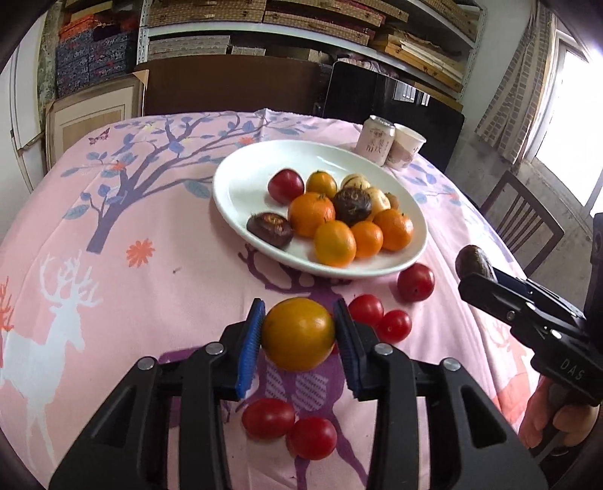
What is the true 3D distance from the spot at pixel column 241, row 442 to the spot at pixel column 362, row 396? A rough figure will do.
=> 10 cm
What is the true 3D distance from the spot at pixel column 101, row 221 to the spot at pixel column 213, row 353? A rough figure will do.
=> 24 cm
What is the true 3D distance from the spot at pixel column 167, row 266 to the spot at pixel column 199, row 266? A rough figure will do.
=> 3 cm
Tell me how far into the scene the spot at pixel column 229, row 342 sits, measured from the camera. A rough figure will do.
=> 8 cm
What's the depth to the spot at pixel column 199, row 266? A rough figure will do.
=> 19 cm
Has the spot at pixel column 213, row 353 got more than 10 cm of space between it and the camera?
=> no
